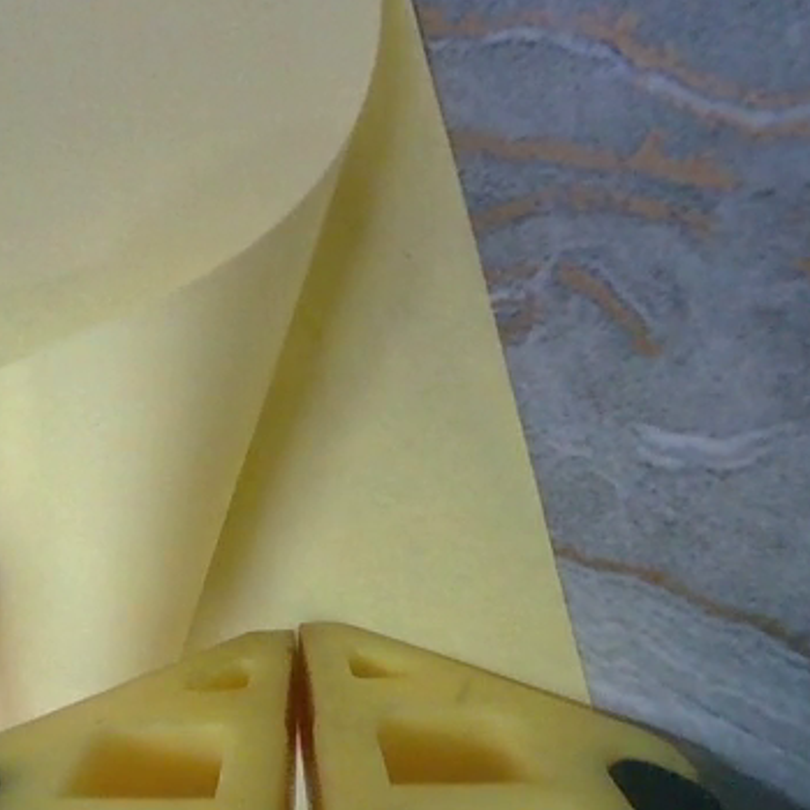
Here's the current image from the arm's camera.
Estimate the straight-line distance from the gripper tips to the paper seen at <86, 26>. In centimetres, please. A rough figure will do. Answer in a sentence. Distance is 7 centimeters.
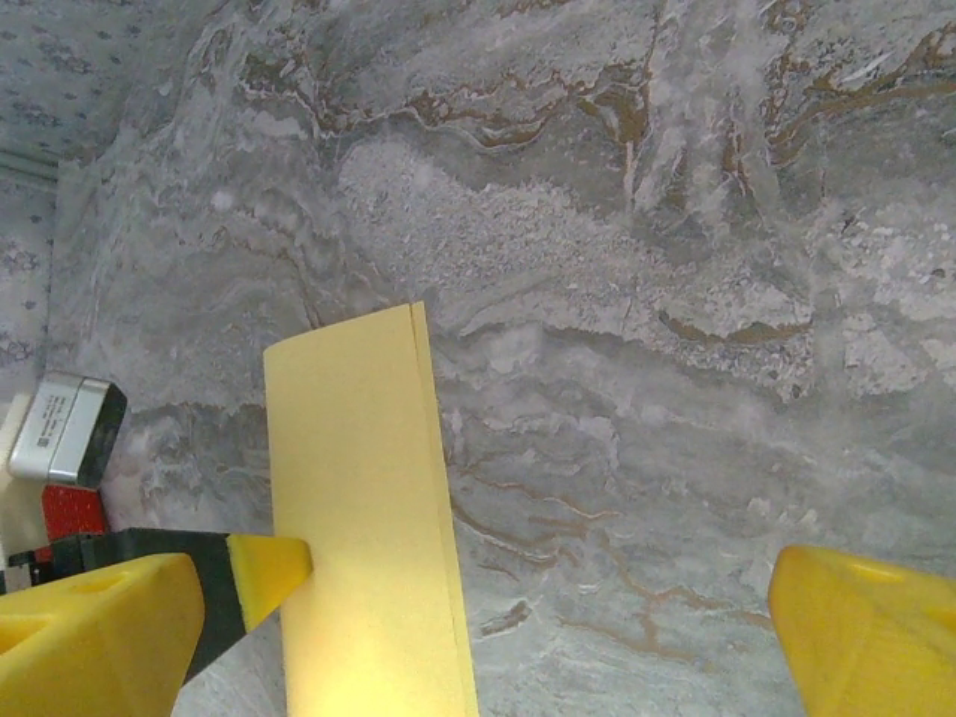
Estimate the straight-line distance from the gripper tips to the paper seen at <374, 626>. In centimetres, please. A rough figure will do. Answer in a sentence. Distance is 17 centimeters.
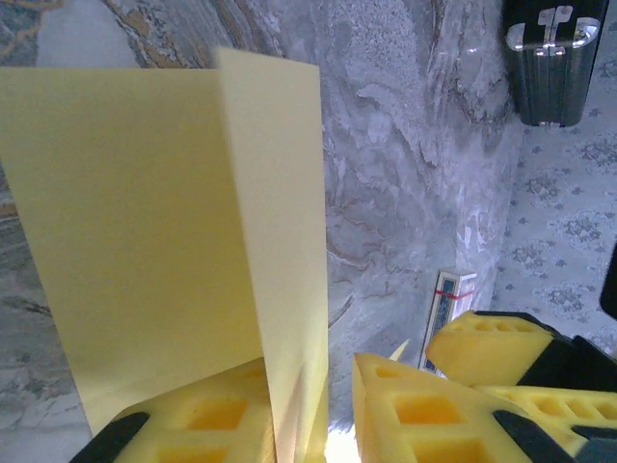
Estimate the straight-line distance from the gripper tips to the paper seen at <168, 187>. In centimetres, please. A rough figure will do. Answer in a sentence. Distance is 6 centimeters.
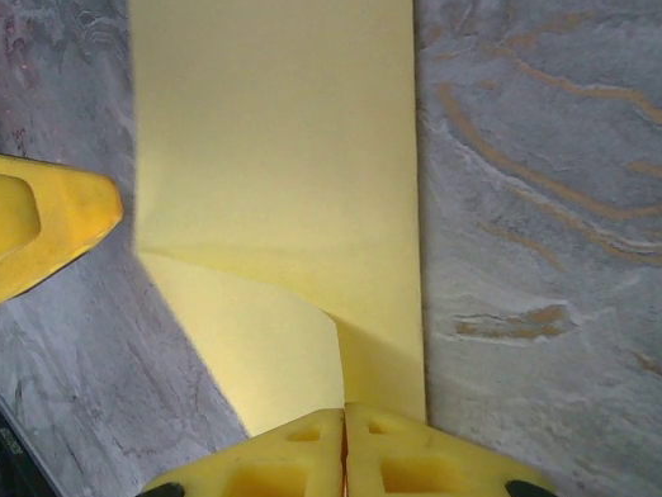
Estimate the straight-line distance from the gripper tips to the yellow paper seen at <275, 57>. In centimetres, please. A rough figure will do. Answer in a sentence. Distance is 10 centimeters.
